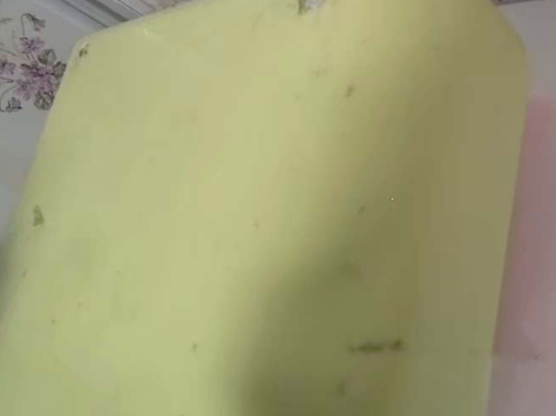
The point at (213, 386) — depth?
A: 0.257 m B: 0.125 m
B: 0.125 m
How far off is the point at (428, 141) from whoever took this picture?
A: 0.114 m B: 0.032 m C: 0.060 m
A: 0.114 m
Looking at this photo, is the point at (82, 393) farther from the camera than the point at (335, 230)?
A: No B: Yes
B: Yes
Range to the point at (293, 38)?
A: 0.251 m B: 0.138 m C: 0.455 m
B: 0.138 m
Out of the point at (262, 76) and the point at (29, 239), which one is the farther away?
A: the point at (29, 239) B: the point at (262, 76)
A: the point at (29, 239)
